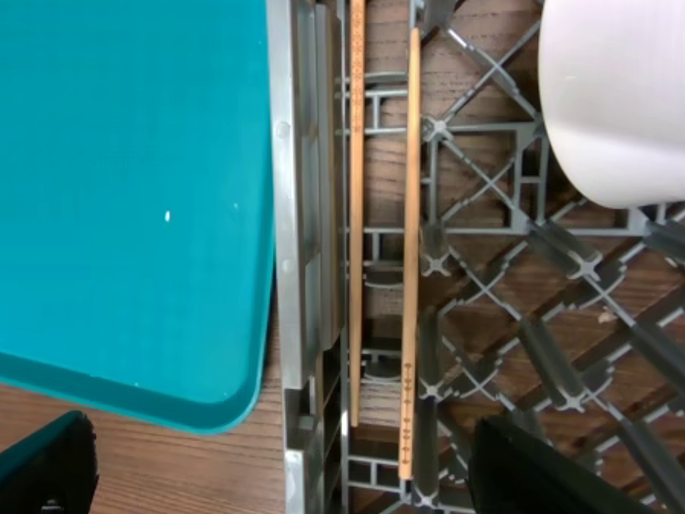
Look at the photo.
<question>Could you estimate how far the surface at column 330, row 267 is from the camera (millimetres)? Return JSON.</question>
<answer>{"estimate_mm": 247}</answer>
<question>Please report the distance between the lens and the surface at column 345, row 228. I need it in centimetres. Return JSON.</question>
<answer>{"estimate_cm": 26.9}</answer>
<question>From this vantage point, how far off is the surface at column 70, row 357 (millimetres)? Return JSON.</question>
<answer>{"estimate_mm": 343}</answer>
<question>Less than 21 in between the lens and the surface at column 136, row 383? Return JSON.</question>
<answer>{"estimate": true}</answer>
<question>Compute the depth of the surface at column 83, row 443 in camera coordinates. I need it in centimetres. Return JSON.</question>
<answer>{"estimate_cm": 8.5}</answer>
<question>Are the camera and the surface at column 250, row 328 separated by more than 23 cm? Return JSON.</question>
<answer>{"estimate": true}</answer>
